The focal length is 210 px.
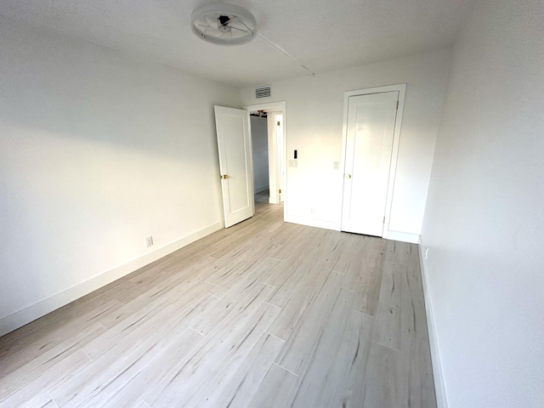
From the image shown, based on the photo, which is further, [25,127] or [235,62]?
[235,62]

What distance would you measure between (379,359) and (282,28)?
9.05ft

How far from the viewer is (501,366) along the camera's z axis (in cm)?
69

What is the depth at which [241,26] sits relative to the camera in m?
1.80

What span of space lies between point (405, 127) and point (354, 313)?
2426 millimetres

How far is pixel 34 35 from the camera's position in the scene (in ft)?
5.74

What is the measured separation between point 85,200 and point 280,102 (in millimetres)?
3005

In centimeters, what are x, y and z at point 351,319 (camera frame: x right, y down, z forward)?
(68, 98, 182)

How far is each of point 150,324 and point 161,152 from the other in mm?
1991

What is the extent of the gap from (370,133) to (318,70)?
1176mm

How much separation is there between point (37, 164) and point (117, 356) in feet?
5.70

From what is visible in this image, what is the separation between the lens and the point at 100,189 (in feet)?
7.42

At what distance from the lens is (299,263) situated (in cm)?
268

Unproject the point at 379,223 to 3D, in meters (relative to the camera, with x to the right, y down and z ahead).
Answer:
(1.65, 0.29, 3.29)

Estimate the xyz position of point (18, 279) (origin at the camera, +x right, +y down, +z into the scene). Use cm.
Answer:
(-216, 64, 183)

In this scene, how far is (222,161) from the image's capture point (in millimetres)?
3607

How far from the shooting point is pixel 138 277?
2500 millimetres

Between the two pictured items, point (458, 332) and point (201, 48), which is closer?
point (458, 332)

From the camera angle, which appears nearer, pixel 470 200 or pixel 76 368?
pixel 470 200

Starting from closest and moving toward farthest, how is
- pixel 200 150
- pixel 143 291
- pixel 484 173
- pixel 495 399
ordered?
pixel 495 399
pixel 484 173
pixel 143 291
pixel 200 150

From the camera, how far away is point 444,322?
1.36 m

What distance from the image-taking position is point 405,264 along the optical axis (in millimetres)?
2578

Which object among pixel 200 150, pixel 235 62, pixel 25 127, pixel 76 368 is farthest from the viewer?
pixel 200 150
